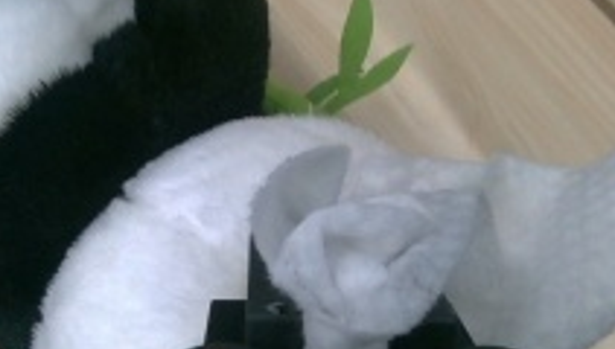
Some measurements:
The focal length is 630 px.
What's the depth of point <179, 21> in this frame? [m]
roughly 0.144 m
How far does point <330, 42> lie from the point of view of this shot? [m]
roughly 0.295 m
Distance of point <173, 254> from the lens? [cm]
roughly 9.9 cm
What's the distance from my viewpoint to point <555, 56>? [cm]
roughly 28.3 cm
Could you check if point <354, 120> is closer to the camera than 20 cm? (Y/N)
N
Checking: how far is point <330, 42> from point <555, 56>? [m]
roughly 0.097 m
